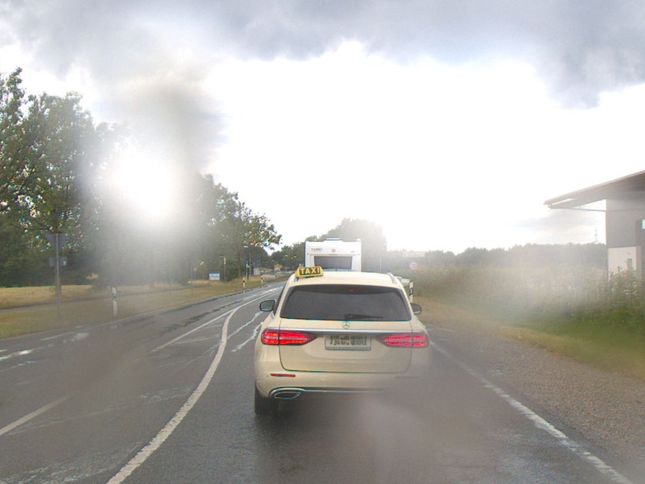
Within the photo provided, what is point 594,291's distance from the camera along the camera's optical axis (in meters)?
27.6

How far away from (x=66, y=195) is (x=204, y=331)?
127 feet

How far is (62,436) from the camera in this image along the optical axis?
835 cm

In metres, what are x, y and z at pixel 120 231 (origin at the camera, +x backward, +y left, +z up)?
(-67.69, 14.80, 0.71)

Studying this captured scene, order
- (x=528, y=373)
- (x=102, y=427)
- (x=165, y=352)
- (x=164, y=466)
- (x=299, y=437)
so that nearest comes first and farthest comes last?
(x=164, y=466) < (x=299, y=437) < (x=102, y=427) < (x=528, y=373) < (x=165, y=352)

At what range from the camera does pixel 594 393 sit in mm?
11957

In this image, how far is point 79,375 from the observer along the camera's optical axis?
13.6 meters

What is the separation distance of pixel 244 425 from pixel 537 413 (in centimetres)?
324

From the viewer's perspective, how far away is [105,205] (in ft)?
203

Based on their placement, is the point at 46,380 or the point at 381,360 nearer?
the point at 381,360

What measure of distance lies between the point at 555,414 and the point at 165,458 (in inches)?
185

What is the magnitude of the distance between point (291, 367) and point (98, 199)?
5336cm

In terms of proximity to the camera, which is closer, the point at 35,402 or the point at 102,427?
the point at 102,427

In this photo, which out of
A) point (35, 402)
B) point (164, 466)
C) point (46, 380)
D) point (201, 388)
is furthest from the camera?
point (46, 380)

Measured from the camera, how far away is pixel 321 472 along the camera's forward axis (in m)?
8.44

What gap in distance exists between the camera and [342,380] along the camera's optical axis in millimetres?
8529

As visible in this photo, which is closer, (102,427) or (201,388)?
(102,427)

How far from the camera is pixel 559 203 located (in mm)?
79161

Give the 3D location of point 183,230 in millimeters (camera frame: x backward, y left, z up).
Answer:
(-73843, 11138, 899)

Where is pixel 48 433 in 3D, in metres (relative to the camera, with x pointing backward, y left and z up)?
(-8.62, 2.57, -1.71)

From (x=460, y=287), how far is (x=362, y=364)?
45714 millimetres

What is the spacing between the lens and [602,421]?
9525 millimetres

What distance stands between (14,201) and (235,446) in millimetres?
42342
